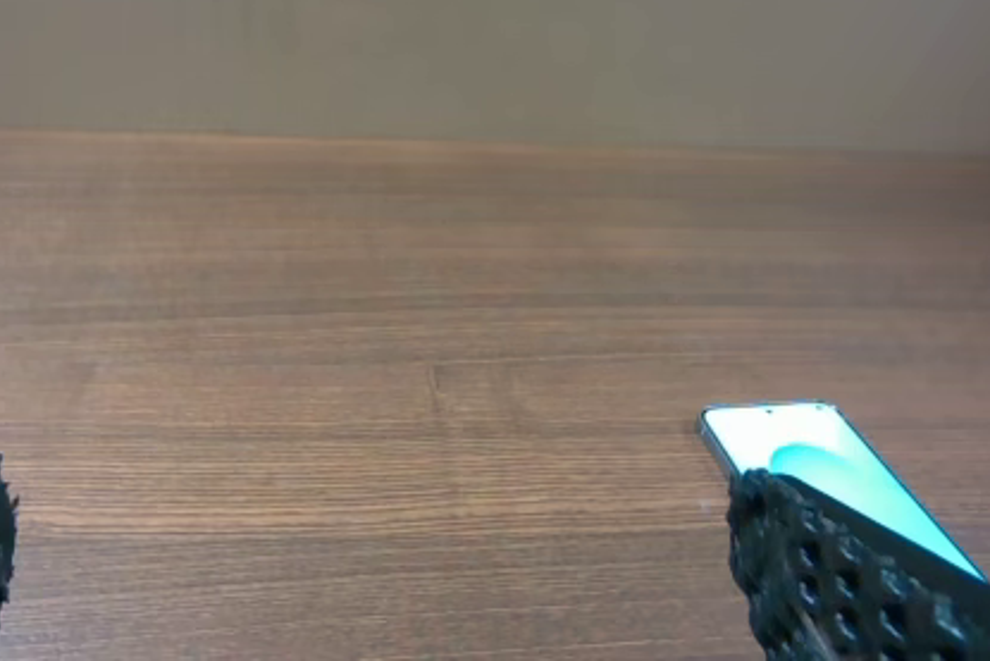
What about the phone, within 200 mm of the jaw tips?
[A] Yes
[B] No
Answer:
B
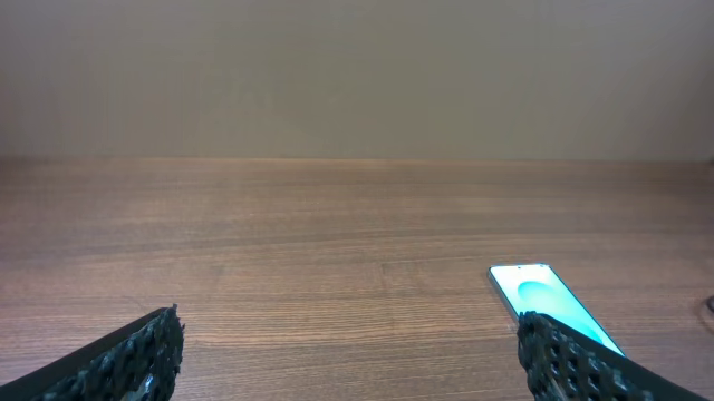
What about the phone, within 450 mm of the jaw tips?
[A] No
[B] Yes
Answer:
B
